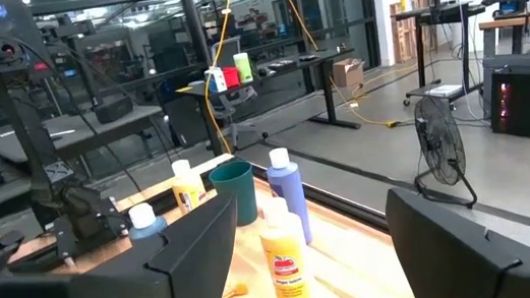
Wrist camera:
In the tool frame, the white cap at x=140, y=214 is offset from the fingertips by 19.7 centimeters to the left, 17.5 centimeters down and 26.6 centimeters forward.
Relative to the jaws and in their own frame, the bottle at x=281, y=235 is 1.7 centimeters to the left, 16.2 centimeters down and 20.4 centimeters forward.
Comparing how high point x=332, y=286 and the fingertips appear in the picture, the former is lower.
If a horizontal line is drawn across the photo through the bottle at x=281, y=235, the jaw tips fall above it.
